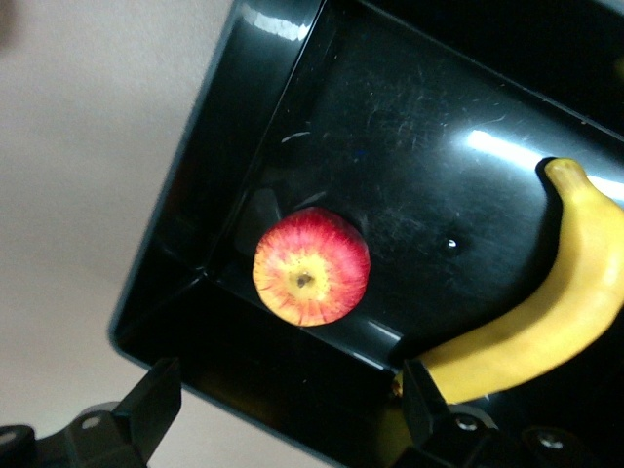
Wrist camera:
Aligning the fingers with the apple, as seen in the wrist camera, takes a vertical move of 0.04 m up.
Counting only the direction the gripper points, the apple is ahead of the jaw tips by 0.05 m.
